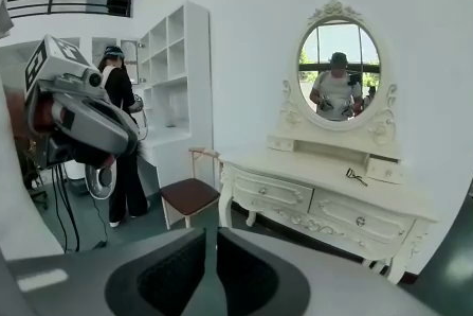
est. length of the drawer located at (271, 191):
37.7 cm
camera-to-drawer located at (271, 191) distance:
69.8 cm
